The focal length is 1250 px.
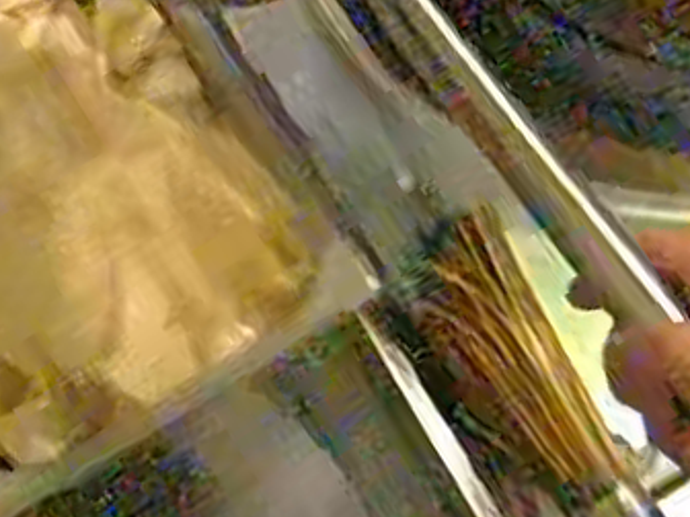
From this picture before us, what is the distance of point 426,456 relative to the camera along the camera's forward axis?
2.485 ft

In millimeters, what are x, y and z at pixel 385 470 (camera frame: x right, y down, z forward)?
(22, 124, 762)

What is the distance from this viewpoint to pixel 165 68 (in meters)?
0.806

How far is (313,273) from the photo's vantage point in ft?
2.525

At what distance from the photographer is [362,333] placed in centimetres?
76.3

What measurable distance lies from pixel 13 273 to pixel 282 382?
17.5 cm

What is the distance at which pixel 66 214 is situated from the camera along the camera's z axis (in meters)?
0.739

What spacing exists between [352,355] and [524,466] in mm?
117

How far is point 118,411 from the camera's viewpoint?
0.752 metres

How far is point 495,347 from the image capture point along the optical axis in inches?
28.97

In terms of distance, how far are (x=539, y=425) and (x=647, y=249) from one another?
0.859 feet

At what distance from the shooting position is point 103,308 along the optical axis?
0.747m

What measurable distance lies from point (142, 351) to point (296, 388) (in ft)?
0.314

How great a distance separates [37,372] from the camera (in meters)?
0.743

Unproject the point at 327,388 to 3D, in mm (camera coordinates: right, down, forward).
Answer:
(-12, 77, 767)

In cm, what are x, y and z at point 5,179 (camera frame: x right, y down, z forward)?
(-20.3, -4.7, 73.3)
